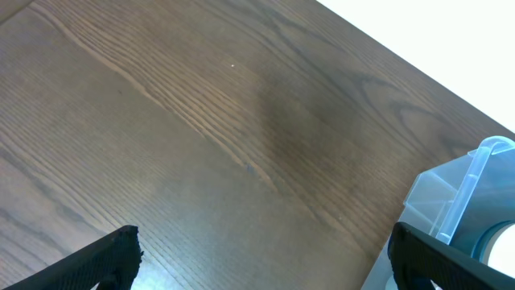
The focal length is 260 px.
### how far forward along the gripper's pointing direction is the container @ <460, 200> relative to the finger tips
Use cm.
16.2 cm

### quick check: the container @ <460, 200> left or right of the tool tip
right

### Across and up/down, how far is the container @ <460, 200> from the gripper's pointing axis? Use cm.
right 22.6 cm, down 11.0 cm

